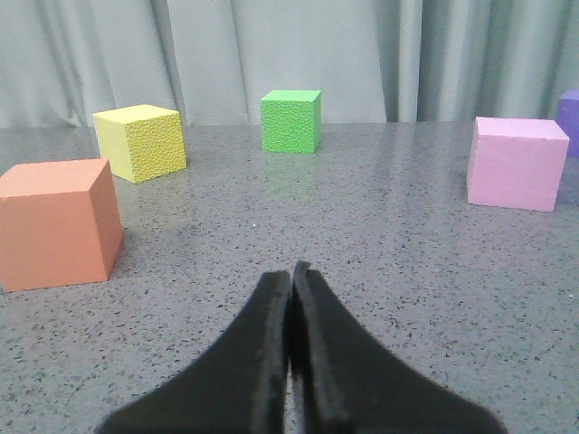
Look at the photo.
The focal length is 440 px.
(1) If y coordinates were measured upward from the bottom edge of the photo, which of the green cube located at (290, 112) or the orange cube located at (61, 230) would have the smaller y?
Solution: the orange cube
(2) Laying a cloth over one half of the frame, right or left, which half leaves the yellow cube located at (139, 136) covered?
Solution: left
(3) Reading the image from right to left, which do you come to first, the yellow cube located at (139, 136) or the green cube located at (290, 112)?
Solution: the green cube
(4) From the viewpoint of someone standing in front of the camera but facing toward the lens, on which side, right or left, does the orange cube located at (61, 230) sit relative to the pink cube located at (517, 154)?
Solution: right
(5) If fog creeps into the image from the top edge, which of the pink cube located at (517, 154) or the orange cube located at (61, 230) is swallowed first?
Solution: the pink cube
(6) In the horizontal range covered by the orange cube located at (61, 230) and the green cube located at (290, 112), is the orange cube located at (61, 230) at the right or left end?
Solution: left
